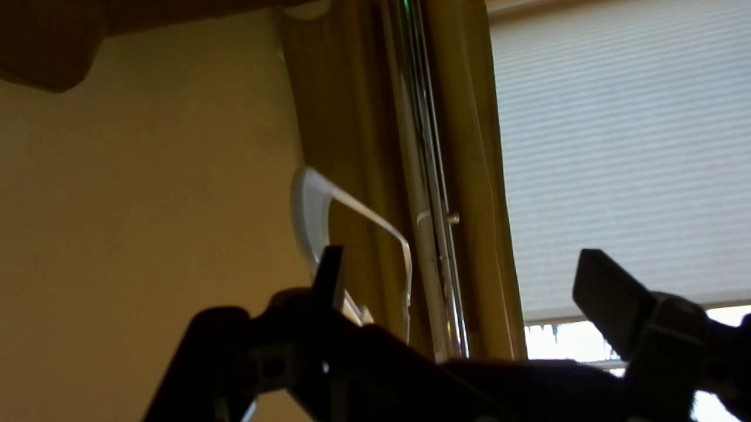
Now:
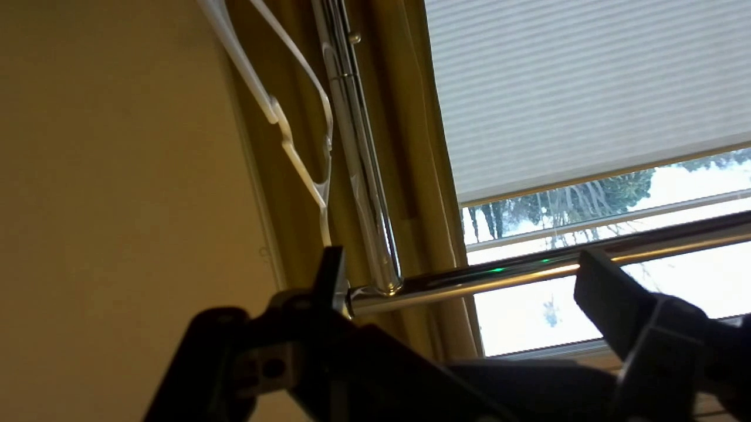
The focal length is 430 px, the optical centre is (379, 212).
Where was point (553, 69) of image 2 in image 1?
[633, 190]
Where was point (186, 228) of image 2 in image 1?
hidden
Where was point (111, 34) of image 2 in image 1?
[203, 127]
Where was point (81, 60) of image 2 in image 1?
[174, 147]
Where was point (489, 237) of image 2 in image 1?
hidden
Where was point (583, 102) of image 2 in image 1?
[667, 227]
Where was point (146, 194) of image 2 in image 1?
[209, 275]
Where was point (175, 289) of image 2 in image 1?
hidden
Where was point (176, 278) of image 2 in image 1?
hidden
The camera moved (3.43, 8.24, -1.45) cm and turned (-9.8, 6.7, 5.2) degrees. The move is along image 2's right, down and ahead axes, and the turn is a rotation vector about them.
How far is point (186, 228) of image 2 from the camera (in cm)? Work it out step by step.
Same point in image 1: hidden, so can't triangulate
Depth by eye ≈ 134.1 cm
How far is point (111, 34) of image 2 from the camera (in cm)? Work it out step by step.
Same point in image 1: (203, 127)
Lens distortion: small
Without the rotation = (203, 127) rotated by (9.8, -6.7, -5.2) degrees = (119, 60)
Shift in y = 60 - 34 = 26 px
Pixels from centre = 60 - 212 = -152 px
Depth = (focal length * move down - pixels from centre * move ahead) / shift = (430 * 8.24 - (-152) * (-1.45)) / 26 = (3543.2 - 220.4) / 26 = 3322.8 / 26 = 127.8 cm
